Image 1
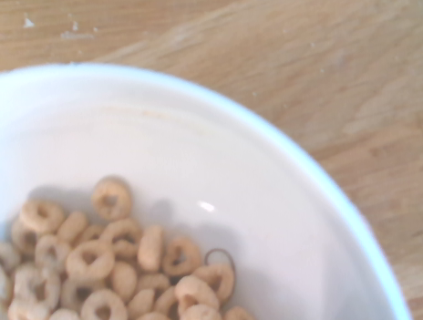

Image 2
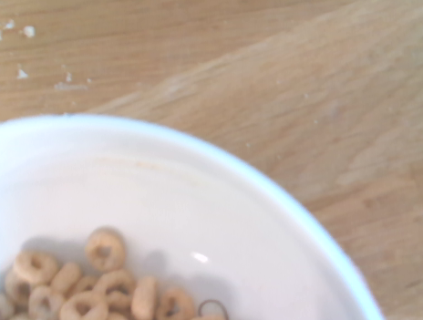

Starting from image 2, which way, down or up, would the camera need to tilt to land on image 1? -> Down
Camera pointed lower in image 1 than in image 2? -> Yes
